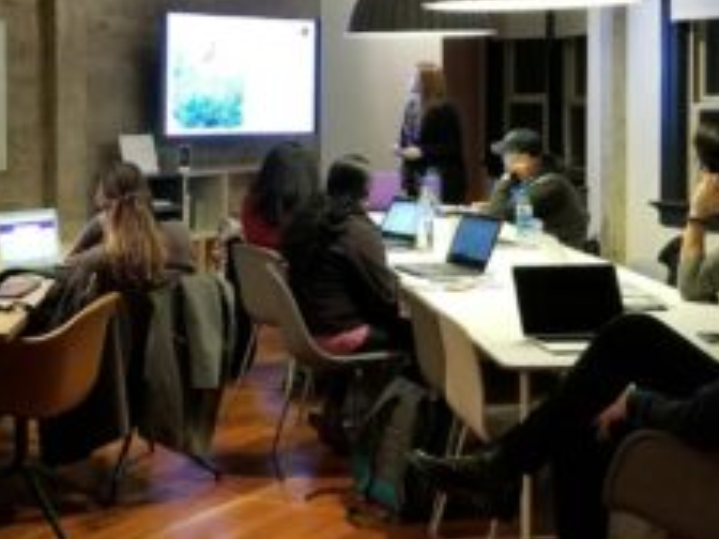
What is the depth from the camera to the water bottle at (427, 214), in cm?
571.5
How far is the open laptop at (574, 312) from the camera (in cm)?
362.3
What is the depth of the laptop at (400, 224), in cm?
590.0
